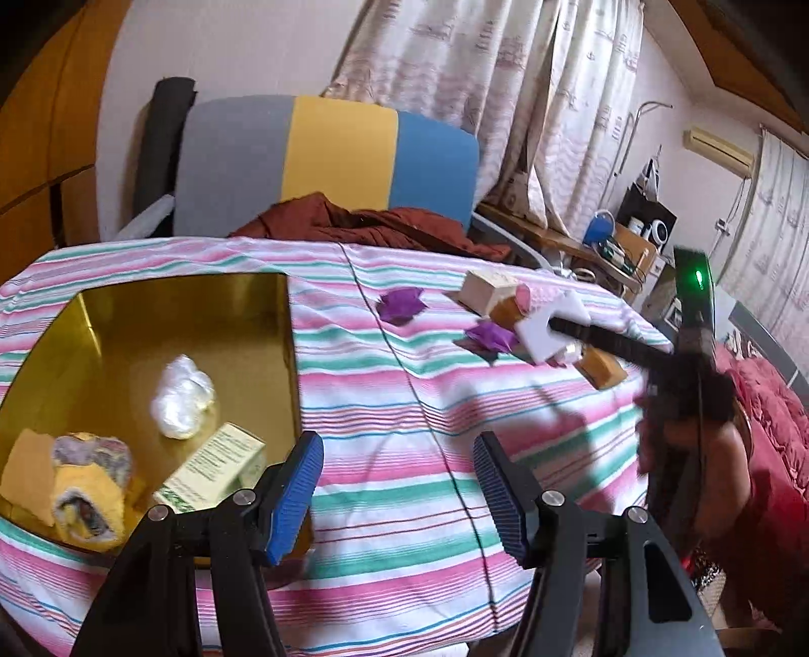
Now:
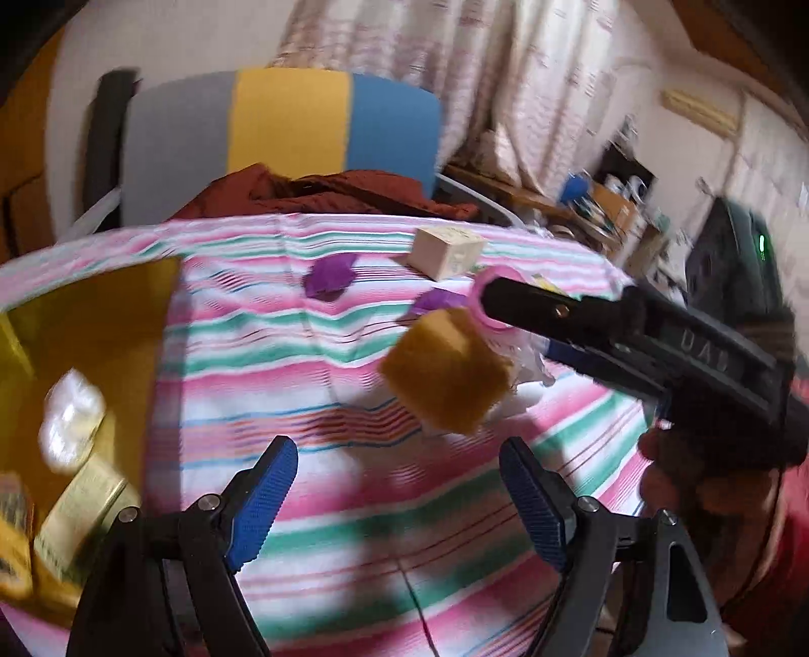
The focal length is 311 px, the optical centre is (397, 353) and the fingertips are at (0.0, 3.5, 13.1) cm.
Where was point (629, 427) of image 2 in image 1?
[631, 440]
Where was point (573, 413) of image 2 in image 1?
[589, 424]
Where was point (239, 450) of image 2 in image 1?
[345, 430]
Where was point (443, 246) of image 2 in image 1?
[490, 289]
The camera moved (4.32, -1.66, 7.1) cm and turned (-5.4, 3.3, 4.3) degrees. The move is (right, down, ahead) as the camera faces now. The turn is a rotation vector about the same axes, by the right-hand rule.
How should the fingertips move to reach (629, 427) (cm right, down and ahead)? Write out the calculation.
In image 1: (631, 440)
Lens distortion: too large to triangulate
Depth by eye ≈ 23.5 cm
Right of the camera ≈ 22.7 cm
Down from the camera ≈ 7.2 cm
Offset = (right, down, depth) - fingertips = (22.7, 7.2, 23.5) - (0.0, 3.5, 13.1) = (22.7, 3.7, 10.4) cm
Between the fingers? no
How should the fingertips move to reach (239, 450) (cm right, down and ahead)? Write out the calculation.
In image 1: (345, 430)
Lens distortion: too large to triangulate
Depth by eye ≈ 15.6 cm
Right of the camera ≈ -9.0 cm
Down from the camera ≈ 5.6 cm
Offset = (right, down, depth) - fingertips = (-9.0, 5.6, 15.6) - (0.0, 3.5, 13.1) = (-9.0, 2.1, 2.5) cm
Between the fingers? no
